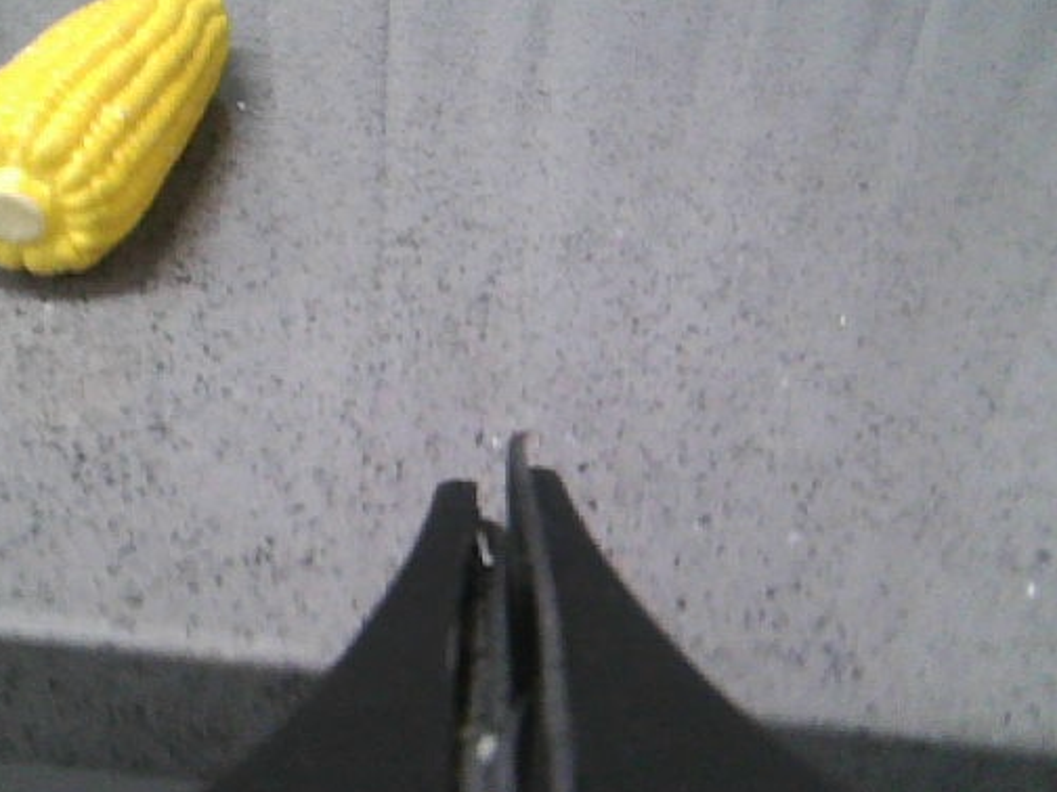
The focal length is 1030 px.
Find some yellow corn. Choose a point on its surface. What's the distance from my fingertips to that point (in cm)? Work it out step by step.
Where the fingertips would meet: pixel (509, 556), depth ~ 11.7 cm
Yellow corn: pixel (53, 156), depth ~ 25.1 cm
Forward = object depth - fingertip depth = 25.1 - 11.7 = 13.4 cm
Right of the fingertips ~ -10.7 cm
Down from the fingertips ~ -6.0 cm
Distance = sqrt(forward**2 + right**2 + down**2) = sqrt(13.4**2 + (-10.7)**2 + (-6.0)**2) = 18.2 cm
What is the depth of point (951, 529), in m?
0.222
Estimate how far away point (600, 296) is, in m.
0.288
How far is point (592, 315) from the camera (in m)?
0.280
